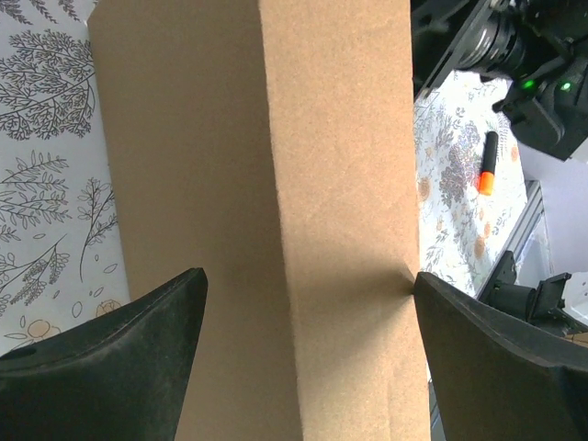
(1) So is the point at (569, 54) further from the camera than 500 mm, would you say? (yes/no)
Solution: No
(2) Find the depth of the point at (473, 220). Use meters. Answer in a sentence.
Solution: The distance between the lens and the point at (473, 220) is 0.617 m.
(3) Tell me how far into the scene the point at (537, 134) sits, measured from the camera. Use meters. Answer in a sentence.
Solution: The camera is separated from the point at (537, 134) by 0.335 m.
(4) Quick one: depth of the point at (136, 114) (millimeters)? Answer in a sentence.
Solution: The point at (136, 114) appears at a camera distance of 198 mm.
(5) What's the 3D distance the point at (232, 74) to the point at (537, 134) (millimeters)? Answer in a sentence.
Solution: The point at (232, 74) and the point at (537, 134) are 319 mm apart.
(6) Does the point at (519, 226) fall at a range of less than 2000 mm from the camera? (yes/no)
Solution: Yes
